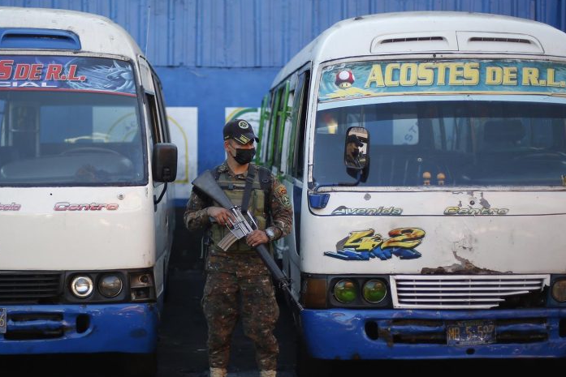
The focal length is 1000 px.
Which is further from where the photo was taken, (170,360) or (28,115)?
(170,360)

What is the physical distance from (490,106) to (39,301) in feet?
10.4

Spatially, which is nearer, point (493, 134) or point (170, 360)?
point (493, 134)

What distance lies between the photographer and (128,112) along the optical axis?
6.73m

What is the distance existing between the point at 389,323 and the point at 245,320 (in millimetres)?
900

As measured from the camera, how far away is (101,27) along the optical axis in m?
6.94

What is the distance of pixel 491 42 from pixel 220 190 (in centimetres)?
213

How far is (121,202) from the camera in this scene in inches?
250

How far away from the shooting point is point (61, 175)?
6481 millimetres

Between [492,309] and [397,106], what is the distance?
4.72 ft

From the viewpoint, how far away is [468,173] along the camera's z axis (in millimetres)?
6496

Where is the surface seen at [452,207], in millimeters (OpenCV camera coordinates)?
(1060, 117, 6289)

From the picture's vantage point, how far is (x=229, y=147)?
616 centimetres

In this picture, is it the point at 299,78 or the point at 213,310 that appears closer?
the point at 213,310

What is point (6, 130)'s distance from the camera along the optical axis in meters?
6.43

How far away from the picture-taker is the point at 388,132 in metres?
6.63

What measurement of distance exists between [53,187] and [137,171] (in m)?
0.56

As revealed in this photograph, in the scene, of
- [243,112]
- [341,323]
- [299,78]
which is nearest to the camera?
[341,323]

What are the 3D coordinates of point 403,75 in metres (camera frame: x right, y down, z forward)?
(0.79, -0.74, 6.61)

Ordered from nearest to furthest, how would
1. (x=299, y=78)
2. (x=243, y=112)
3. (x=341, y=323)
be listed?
(x=341, y=323) → (x=299, y=78) → (x=243, y=112)

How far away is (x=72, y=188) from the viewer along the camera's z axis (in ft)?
20.9

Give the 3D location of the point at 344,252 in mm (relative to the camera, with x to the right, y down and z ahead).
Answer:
(384, 400, 6238)

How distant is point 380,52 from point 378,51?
0.06ft
